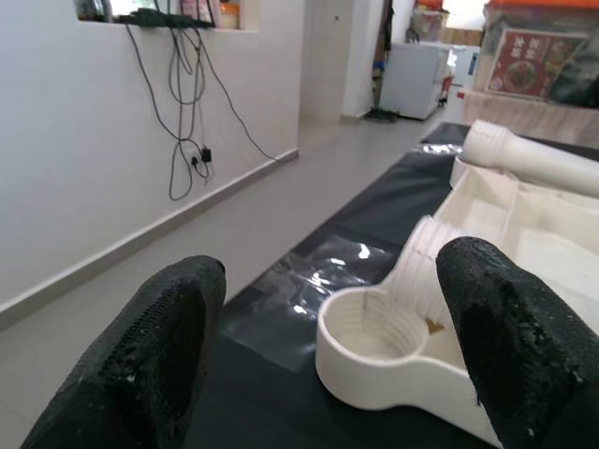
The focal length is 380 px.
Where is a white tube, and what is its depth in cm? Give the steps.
Pixel: (491, 147)
Edges: (527, 181), (539, 144)
Size in pixels = √((539 − 527)² + (181 − 144)²) = 39 px
True size ≈ 3.6 cm
Distance = focal length × true size / size in pixels = 380 × 3.6 / 39 = 35.1 cm
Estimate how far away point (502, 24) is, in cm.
114.5
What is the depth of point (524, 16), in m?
1.111
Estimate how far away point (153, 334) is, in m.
0.066
